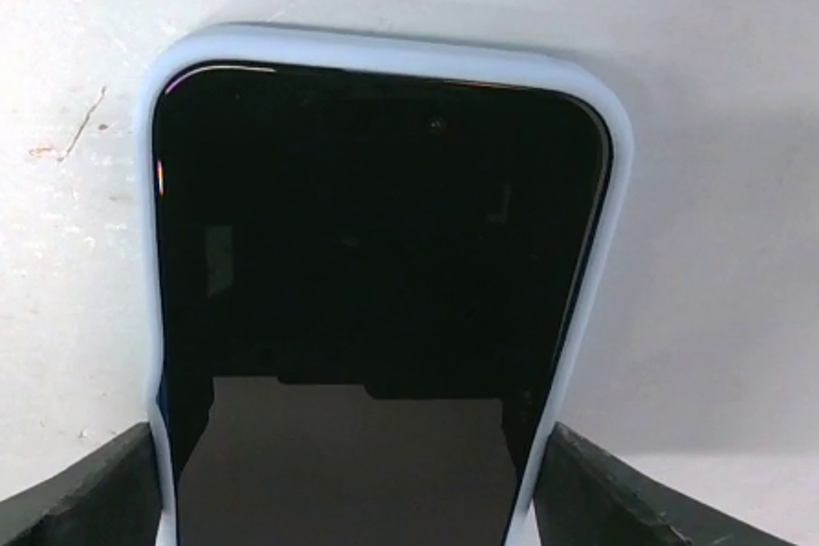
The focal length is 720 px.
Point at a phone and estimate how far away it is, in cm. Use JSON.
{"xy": [372, 231], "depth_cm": 11.5}
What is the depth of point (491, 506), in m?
0.145
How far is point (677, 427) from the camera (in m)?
0.148
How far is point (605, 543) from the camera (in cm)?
10.2
